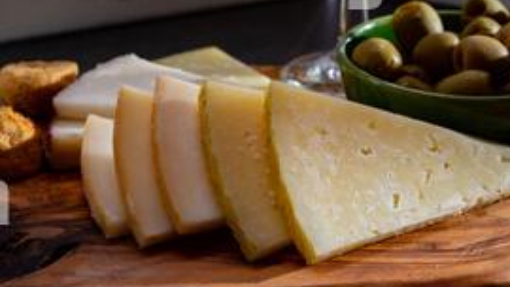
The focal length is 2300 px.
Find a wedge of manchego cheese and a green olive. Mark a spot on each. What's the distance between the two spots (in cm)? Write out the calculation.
Wedge of manchego cheese: at (242, 167), depth: about 75.7 cm
Green olive: at (484, 57), depth: about 81.1 cm
Difference in the image plane: about 9.1 cm
Depth difference = 81.1 - 75.7 = 5.4 cm
Total distance = sqrt(difference in the image plane^2 + depth difference^2) = sqrt(9.1^2 + 5.4^2) = 10.6 cm
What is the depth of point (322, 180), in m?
0.751
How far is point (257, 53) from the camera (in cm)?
102.5
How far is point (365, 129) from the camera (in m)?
0.775
